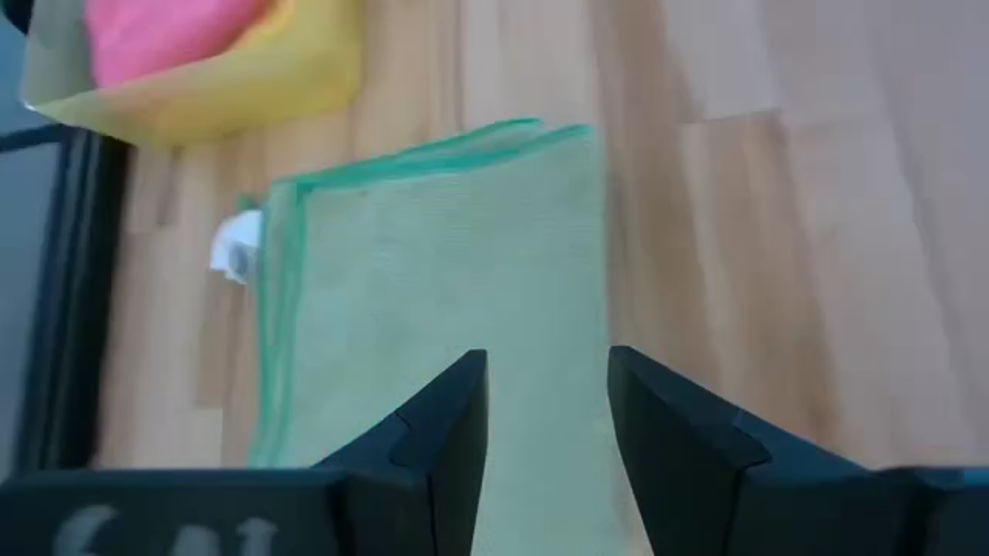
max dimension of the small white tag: 3.9 centimeters
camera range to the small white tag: 29.8 centimeters
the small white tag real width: 2.7 centimeters
